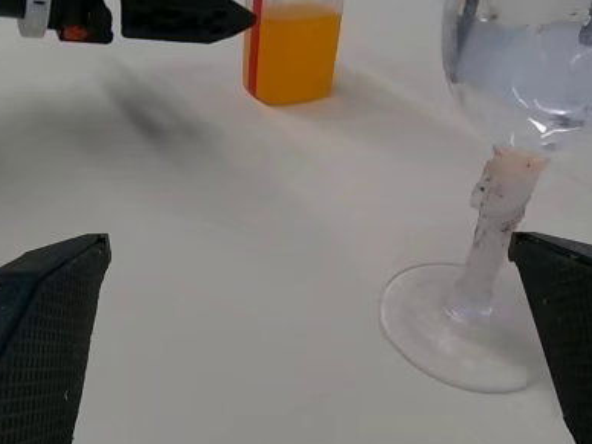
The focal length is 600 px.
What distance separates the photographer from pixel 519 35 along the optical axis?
6.43 inches

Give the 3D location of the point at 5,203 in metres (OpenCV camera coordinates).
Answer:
(-0.141, -0.009, 0.284)

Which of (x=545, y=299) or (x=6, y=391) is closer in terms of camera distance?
(x=6, y=391)

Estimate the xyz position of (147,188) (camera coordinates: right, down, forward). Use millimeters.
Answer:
(-76, -17, 304)

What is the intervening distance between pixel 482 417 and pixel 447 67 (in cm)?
11.8

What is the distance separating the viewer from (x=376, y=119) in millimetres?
392

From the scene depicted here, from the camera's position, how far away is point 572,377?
8.9 cm

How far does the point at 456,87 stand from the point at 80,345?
0.14 metres

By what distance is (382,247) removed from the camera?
0.28 metres

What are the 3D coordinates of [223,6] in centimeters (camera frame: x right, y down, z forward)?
(-4.0, -11.9, 32.6)

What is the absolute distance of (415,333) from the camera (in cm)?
24.2

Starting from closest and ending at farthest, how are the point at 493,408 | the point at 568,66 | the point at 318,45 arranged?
the point at 568,66
the point at 493,408
the point at 318,45

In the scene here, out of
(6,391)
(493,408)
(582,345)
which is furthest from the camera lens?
(493,408)

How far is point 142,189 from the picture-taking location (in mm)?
303

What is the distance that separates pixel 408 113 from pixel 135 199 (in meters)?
0.20

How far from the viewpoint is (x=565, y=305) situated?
0.297 ft

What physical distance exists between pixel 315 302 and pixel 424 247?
6.7 cm

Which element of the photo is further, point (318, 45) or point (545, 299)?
point (318, 45)

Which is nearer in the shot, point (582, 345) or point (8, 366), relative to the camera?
point (8, 366)

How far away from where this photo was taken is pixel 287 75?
38.7cm

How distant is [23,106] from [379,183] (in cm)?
22.5

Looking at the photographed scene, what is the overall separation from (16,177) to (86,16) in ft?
0.30

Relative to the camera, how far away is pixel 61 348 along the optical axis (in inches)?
3.05
